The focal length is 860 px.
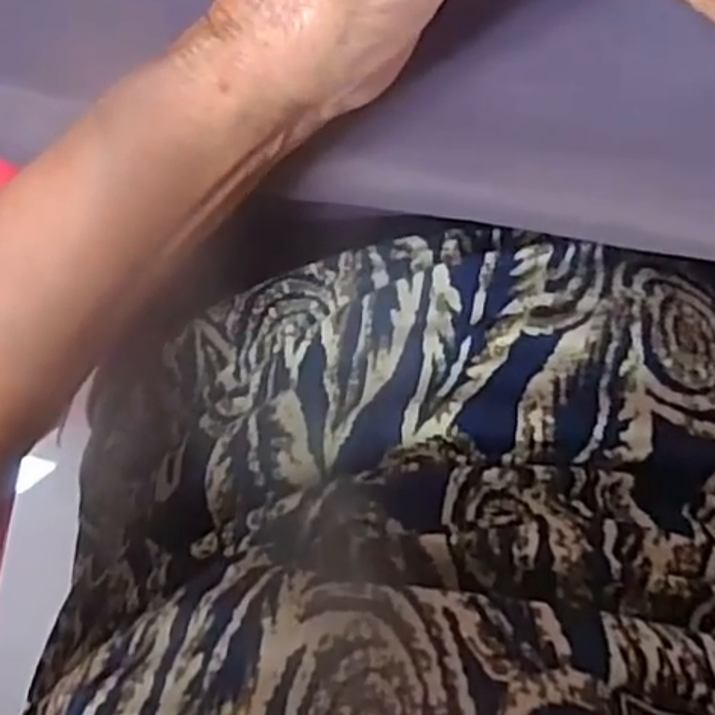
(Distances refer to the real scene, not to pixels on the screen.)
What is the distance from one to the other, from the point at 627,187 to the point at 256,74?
13.5cm

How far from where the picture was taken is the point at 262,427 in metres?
0.274

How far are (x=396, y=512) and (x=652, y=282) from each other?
0.116 meters

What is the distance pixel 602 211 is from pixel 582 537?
0.354 ft

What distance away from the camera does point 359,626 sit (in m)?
0.199

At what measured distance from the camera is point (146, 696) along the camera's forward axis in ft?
0.631

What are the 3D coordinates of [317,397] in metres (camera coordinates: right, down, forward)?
(-0.014, 0.011, 0.275)

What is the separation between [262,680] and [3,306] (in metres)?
0.115

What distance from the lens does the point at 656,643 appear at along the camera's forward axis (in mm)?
207

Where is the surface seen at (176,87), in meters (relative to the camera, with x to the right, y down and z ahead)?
(-0.044, -0.066, 0.197)

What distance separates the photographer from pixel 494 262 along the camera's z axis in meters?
0.283

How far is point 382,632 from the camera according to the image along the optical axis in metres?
0.198

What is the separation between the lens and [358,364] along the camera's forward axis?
27.6 cm

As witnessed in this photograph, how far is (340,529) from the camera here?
24.1 centimetres

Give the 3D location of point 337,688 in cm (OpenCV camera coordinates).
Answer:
(-0.5, 6.5, 18.8)

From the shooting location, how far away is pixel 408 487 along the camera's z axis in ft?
0.806
